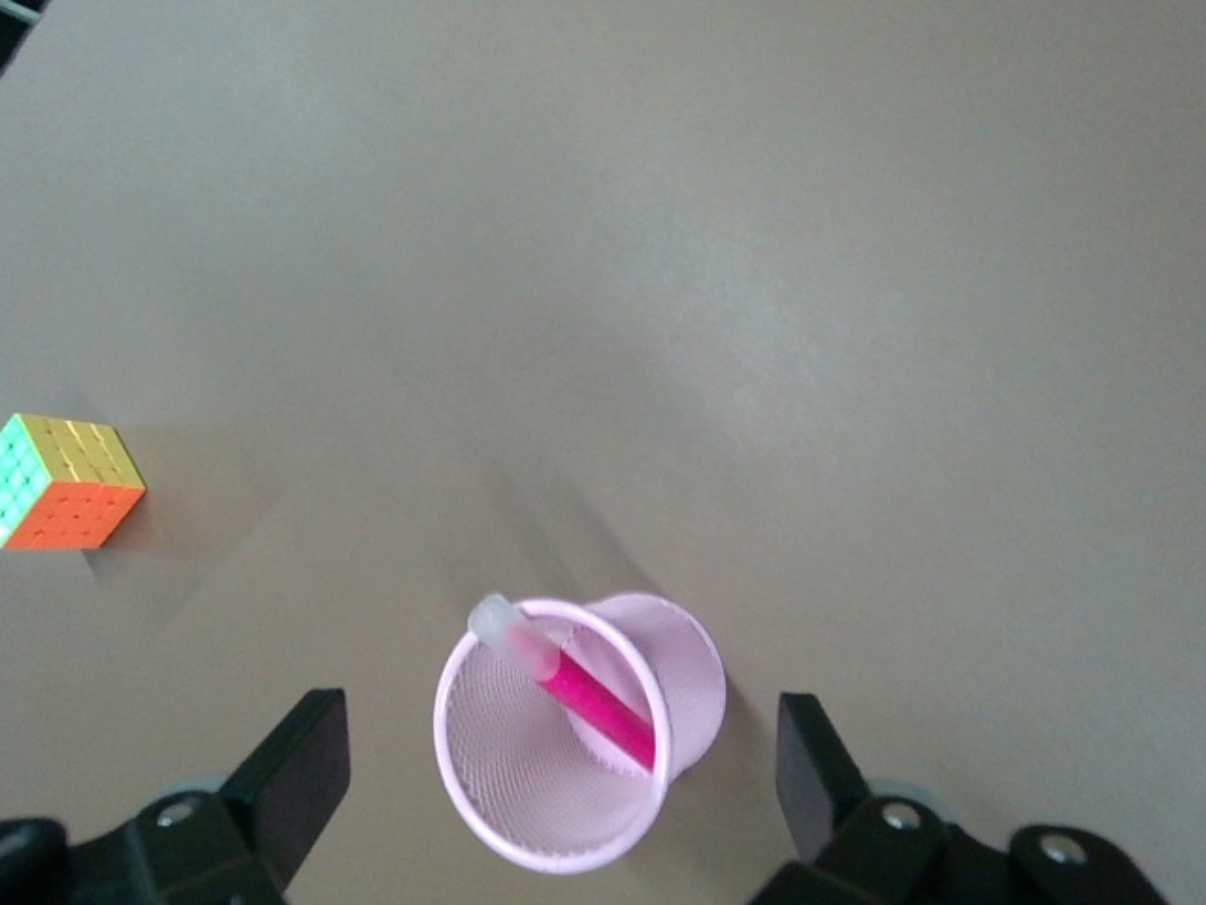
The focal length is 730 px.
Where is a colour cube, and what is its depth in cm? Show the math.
Pixel: (66, 483)
Edges: (73, 421), (73, 549)
Size in the image = 549 − 421 = 128 px
Real size ≈ 8.2 cm
Distance = focal length × real size ÷ size in the image = 730 × 8.2 ÷ 128 = 46.8 cm
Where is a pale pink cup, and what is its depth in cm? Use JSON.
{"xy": [690, 666], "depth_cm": 29.9}
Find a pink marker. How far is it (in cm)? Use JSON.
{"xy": [602, 698], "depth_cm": 27.6}
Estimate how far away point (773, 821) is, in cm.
30.2
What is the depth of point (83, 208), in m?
0.52
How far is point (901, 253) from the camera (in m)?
0.30
